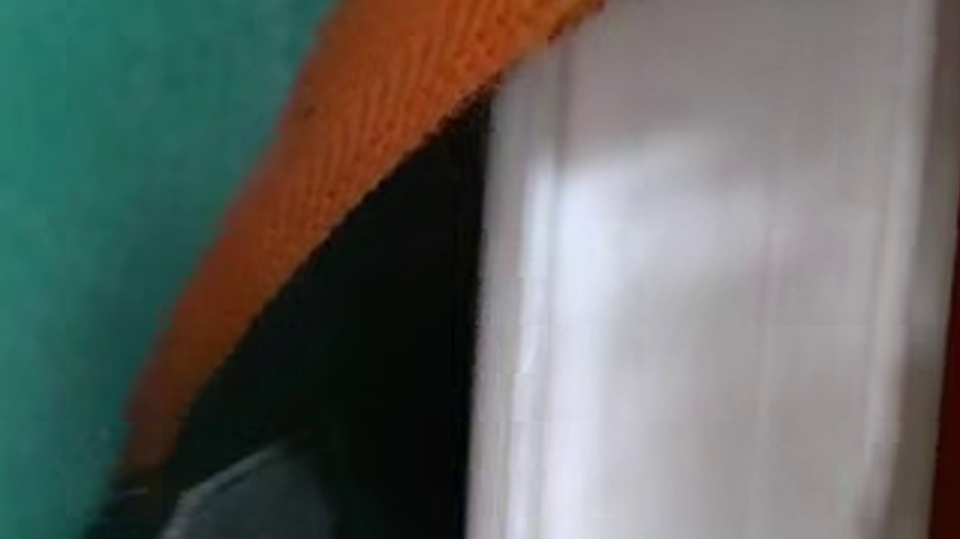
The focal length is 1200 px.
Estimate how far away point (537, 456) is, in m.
0.08
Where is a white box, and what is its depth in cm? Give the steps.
Location: (717, 405)
Edges: (479, 328), (940, 376)
Apparent size = √((940 - 479)² + (376 - 328)²) = 463 px
Real size ≈ 3.1 cm
Distance from the camera = focal length · real size / apparent size = 1200 · 3.1 / 463 = 8.0 cm
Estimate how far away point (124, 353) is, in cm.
7.1
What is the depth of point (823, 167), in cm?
7.4
